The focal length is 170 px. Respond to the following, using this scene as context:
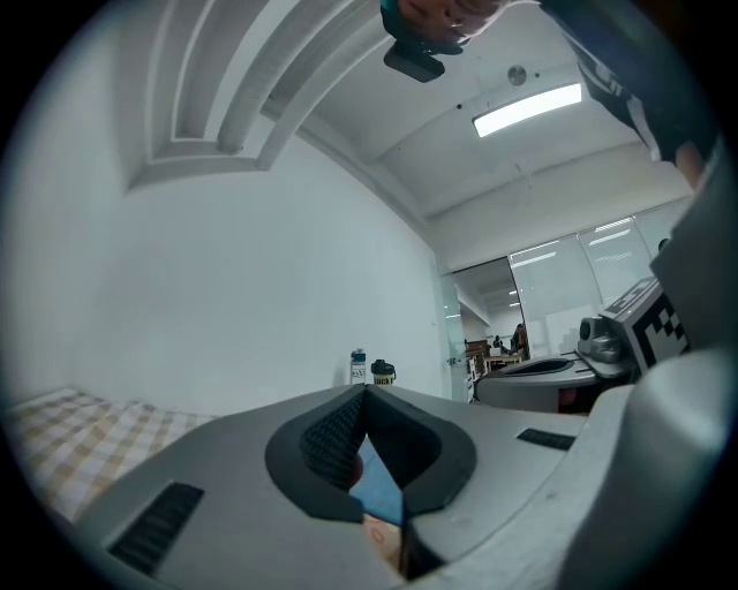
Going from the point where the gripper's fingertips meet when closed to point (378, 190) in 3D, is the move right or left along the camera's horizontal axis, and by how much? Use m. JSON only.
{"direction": "right", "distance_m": 0.120}

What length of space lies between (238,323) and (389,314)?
3.076 feet

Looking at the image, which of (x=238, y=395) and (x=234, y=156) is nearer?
(x=238, y=395)

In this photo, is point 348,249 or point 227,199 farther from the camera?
point 348,249

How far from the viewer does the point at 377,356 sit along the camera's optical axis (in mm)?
1034

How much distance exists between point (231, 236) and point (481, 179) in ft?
11.033

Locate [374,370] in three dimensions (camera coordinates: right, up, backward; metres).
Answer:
(0.021, -0.317, -0.670)

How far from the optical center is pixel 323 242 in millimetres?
950

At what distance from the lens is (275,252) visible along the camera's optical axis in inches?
28.12

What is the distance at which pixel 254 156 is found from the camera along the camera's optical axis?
70.8 cm

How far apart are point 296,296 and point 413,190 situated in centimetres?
282.1

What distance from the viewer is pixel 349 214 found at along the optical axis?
1.203 meters

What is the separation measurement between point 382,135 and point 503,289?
4554 mm

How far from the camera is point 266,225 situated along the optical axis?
710 millimetres

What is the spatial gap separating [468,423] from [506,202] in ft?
11.657

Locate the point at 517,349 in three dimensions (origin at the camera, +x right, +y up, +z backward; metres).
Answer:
(3.463, -1.346, -3.246)

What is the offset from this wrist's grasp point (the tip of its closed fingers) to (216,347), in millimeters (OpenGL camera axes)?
(-524, -133, -353)

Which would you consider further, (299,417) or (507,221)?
(507,221)

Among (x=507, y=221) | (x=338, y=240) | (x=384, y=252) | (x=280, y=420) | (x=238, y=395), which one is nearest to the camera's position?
(x=280, y=420)

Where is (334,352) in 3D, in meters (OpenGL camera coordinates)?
(-0.167, -0.293, -0.820)

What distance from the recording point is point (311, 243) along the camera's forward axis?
88.5 cm

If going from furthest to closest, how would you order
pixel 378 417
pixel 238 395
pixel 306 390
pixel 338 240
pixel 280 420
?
pixel 338 240 → pixel 306 390 → pixel 238 395 → pixel 378 417 → pixel 280 420

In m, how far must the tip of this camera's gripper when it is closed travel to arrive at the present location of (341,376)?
0.799

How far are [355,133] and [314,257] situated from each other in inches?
73.22

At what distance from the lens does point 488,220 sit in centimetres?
247.0

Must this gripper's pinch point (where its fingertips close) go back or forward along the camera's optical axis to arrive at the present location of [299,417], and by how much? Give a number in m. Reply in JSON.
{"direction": "back", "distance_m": 0.050}

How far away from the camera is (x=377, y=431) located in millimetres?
83
